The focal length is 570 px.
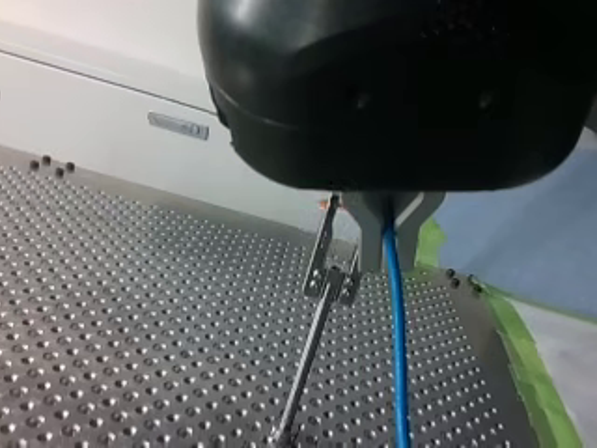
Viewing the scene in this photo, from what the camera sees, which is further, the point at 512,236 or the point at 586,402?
the point at 512,236

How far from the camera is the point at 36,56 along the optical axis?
3.789 feet

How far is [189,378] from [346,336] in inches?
6.33

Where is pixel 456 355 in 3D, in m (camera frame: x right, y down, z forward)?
(0.150, 0.126, 0.529)

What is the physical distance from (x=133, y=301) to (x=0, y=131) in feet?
2.889

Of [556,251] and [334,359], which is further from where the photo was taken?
[556,251]

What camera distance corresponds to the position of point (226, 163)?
118.2 centimetres

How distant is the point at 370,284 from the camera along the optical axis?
63.1cm

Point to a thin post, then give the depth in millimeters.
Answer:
(308,357), 345 millimeters

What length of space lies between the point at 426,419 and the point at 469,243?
565 millimetres

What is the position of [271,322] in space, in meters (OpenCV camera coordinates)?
(-0.024, 0.086, 0.499)

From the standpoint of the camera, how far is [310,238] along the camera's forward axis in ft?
2.365

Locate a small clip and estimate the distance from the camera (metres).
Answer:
(327,275), 0.325 metres

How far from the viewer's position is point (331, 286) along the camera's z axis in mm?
328

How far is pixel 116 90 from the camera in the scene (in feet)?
3.785

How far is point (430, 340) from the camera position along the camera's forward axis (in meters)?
0.543

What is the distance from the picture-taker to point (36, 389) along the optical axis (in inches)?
13.96

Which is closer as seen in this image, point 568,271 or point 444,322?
point 444,322

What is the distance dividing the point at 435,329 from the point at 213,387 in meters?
0.262
